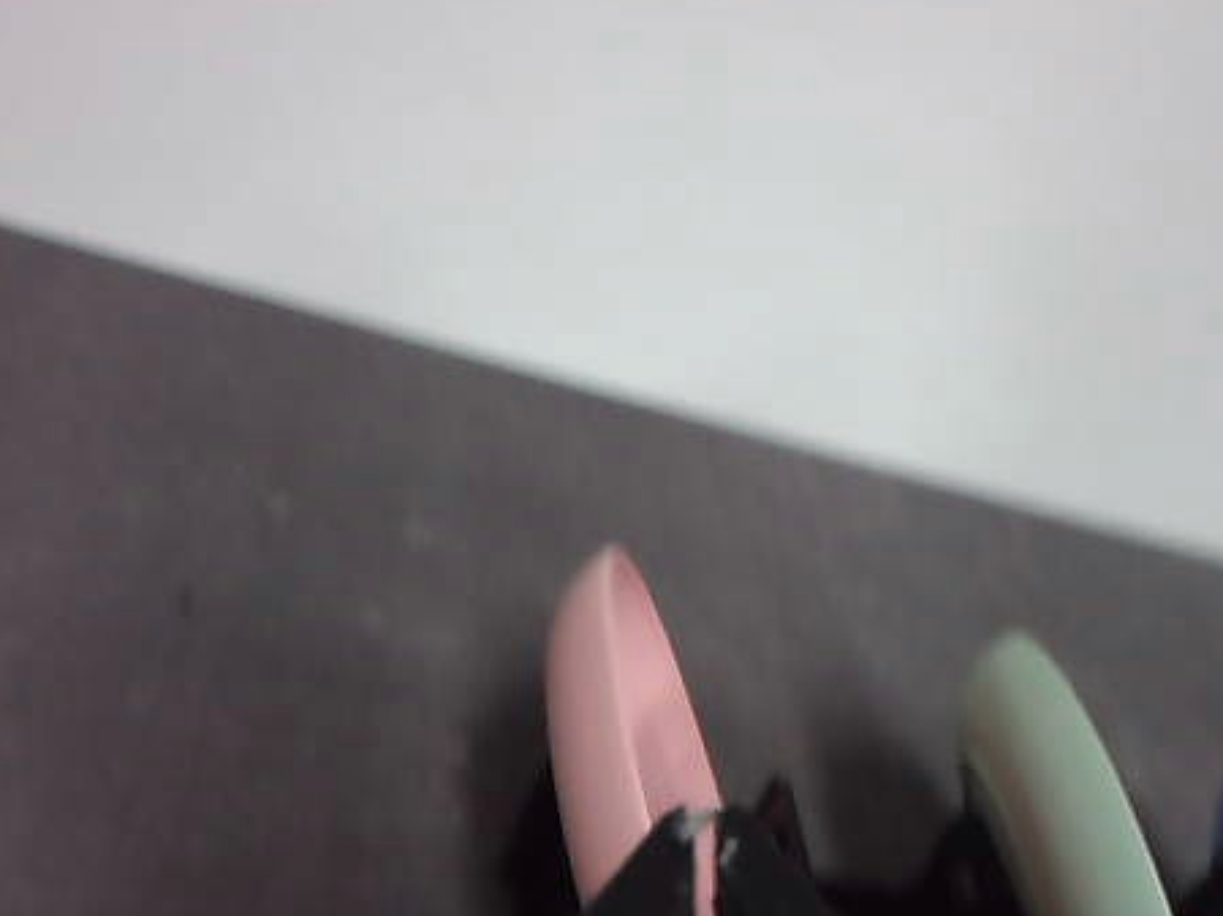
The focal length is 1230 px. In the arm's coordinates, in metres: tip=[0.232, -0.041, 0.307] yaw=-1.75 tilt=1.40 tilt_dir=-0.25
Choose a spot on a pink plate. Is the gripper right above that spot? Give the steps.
Pink plate: at (623, 797)
Spot straight below the gripper: below the picture
Gap right in the picture ≈ 0.023 m
Gap up in the picture ≈ 0.136 m
Picture right, in the arm's axes = (cos(yaw), sin(yaw)) = (cos(-1.75), sin(-1.75)) = (-0.178, -0.984)
Picture up, in the arm's axes = (-sin(yaw), cos(yaw)) = (0.984, -0.178)
Move = gap right × picture right + gap up × picture up = 0.023 × (-0.178, -0.984) + 0.136 × (0.984, -0.178) = (0.130, -0.047) m
Goal = tip + move = (0.232, -0.041) + (0.130, -0.047) = (0.362, -0.088) m
Distance to move = √(0.130² + (-0.047)²) = 0.138 m
Lined up (within 0.02 m)? 0.138 ≥ 0.02, so no
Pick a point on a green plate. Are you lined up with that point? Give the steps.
Green plate: at (1088, 906)
Spot straight below the gripper: below the picture
Gap right in the picture ≈ 0.171 m
Gap up in the picture ≈ 0.166 m
Picture right, in the arm's axes = (cos(yaw), sin(yaw)) = (cos(-1.75), sin(-1.75)) = (-0.178, -0.984)
Picture up, in the arm's axes = (-sin(yaw), cos(yaw)) = (0.984, -0.178)
Move = gap right × picture right + gap up × picture up = 0.171 × (-0.178, -0.984) + 0.166 × (0.984, -0.178) = (0.133, -0.198) m
Goal = tip + move = (0.232, -0.041) + (0.133, -0.198) = (0.365, -0.239) m
Distance to move = √(0.133² + (-0.198)²) = 0.239 m
Lined up (within 0.02 m)? 0.239 ≥ 0.02, so no
